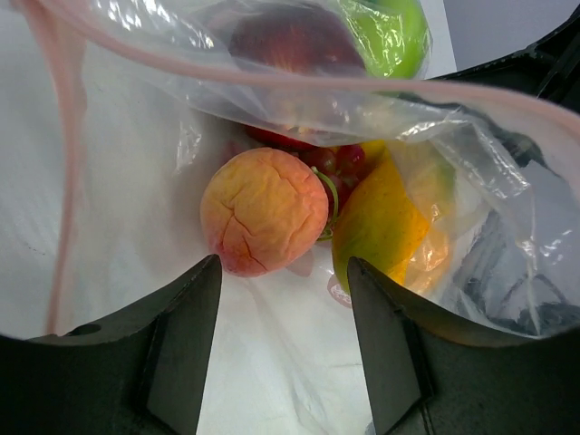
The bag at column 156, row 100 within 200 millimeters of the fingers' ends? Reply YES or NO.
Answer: YES.
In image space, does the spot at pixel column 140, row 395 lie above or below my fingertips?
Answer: Below.
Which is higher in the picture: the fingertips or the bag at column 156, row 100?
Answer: The bag at column 156, row 100.
